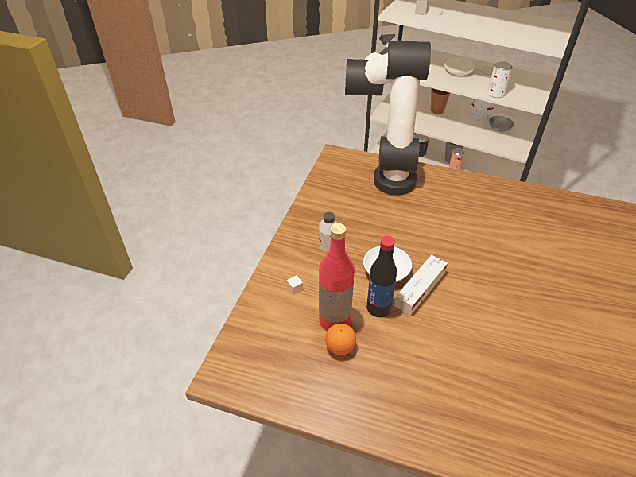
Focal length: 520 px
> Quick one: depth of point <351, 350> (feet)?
3.8 ft
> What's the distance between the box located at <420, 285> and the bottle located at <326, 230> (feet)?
0.9 ft
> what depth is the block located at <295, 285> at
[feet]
4.2 ft
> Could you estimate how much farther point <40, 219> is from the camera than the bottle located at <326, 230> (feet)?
2.7 ft
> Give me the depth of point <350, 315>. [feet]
3.9 ft
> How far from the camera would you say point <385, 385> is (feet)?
3.6 ft
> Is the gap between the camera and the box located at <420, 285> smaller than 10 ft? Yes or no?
yes
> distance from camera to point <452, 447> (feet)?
3.3 ft
